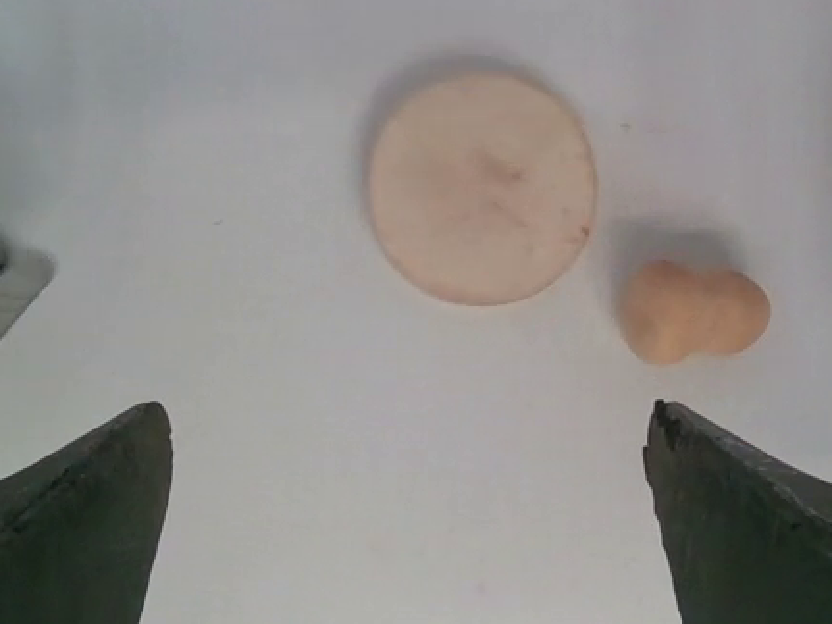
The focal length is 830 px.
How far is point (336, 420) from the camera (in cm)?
31.8
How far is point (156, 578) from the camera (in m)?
0.31
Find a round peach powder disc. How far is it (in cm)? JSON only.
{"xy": [482, 187], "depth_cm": 31.8}
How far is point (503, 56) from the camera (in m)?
0.33
